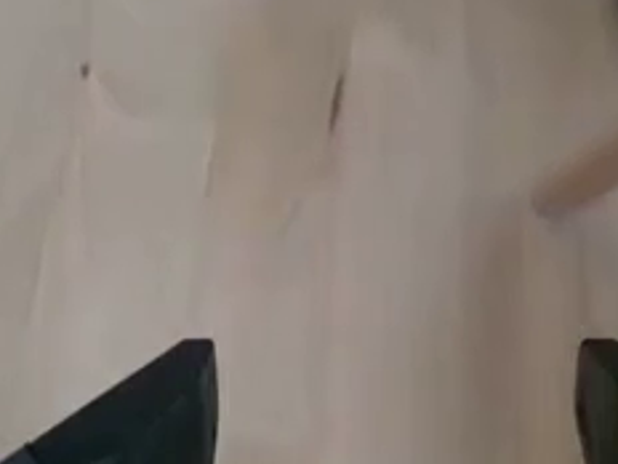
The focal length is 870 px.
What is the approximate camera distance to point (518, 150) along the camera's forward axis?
1.084 feet

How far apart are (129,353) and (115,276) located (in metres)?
0.025

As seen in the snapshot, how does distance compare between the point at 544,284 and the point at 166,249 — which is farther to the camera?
the point at 544,284

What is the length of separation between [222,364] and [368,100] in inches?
4.47

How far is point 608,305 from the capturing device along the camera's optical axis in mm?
317

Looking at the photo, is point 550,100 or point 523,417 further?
point 550,100

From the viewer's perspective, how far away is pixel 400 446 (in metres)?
0.276

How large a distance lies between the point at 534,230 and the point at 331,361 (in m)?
0.095

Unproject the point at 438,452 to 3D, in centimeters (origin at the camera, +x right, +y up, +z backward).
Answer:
(4.2, -7.1, -27.8)

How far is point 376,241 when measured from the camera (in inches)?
11.78

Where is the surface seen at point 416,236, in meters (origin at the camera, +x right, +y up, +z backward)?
(0.038, -0.002, -0.305)

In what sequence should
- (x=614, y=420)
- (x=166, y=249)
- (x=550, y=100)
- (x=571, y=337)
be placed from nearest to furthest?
1. (x=614, y=420)
2. (x=166, y=249)
3. (x=571, y=337)
4. (x=550, y=100)

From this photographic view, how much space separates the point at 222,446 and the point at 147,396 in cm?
17.7

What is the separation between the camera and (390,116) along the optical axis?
0.319 m

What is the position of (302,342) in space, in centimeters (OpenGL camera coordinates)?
(-0.2, -3.6, -27.8)

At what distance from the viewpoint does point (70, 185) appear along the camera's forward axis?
0.902 feet

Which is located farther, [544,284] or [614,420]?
[544,284]

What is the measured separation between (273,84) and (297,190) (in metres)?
0.041

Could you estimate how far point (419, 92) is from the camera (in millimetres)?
327

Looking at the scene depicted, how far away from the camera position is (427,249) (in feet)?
0.995

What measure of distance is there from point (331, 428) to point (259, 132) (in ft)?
0.338

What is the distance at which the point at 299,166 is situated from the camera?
0.301 metres

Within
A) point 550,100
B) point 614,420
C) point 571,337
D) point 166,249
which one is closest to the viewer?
point 614,420
